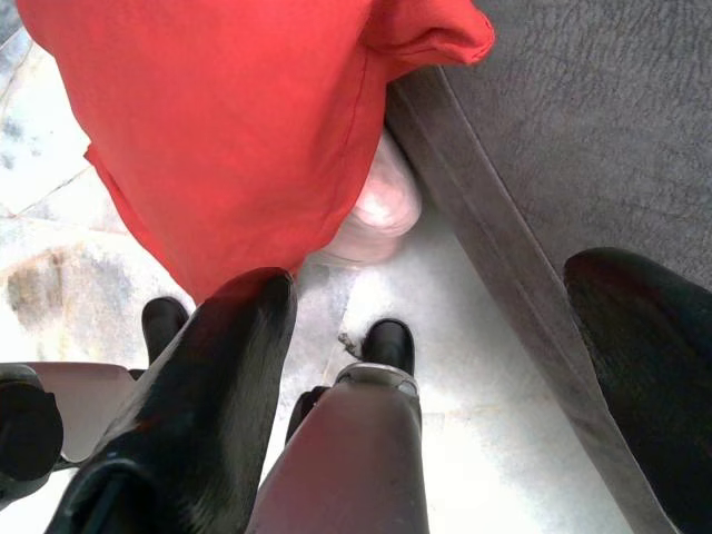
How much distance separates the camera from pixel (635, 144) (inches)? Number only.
8.3
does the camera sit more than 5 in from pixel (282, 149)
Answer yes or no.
yes
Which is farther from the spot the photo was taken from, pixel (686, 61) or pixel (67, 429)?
pixel (67, 429)
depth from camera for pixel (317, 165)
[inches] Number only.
8.5
